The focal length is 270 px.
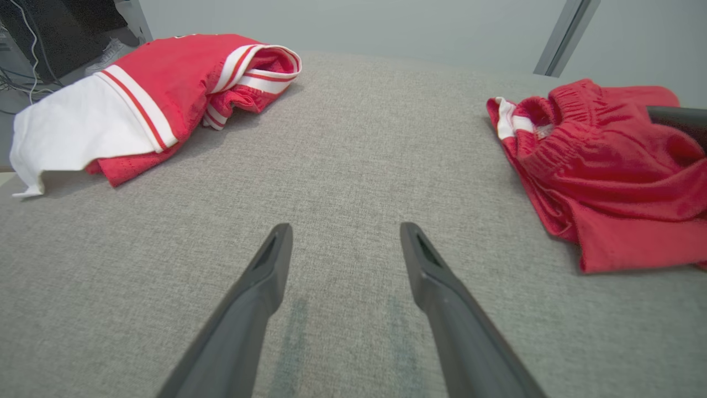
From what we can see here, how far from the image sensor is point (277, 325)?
0.130 metres

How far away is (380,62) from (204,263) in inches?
12.52

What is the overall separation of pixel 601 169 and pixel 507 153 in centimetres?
6.6

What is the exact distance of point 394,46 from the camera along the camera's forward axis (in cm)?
62.0

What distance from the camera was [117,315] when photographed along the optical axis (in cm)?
13.2

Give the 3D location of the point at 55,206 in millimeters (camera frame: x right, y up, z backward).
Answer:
(-205, 3, -175)

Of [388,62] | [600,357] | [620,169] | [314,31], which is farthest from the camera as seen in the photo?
[314,31]

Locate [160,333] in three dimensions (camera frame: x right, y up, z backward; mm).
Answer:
(-94, -60, -128)

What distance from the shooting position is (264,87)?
0.235 metres

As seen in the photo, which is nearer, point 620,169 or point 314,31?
point 620,169

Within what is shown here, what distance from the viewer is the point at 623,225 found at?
5.85 inches

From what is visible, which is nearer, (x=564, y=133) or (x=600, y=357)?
(x=600, y=357)

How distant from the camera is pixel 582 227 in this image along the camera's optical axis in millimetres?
145

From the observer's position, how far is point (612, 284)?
0.143 meters

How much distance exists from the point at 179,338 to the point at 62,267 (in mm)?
92

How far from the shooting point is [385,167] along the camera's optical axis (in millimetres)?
196

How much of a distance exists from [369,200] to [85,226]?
0.181 m

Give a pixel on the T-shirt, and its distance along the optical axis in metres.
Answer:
(160,83), 0.200 metres
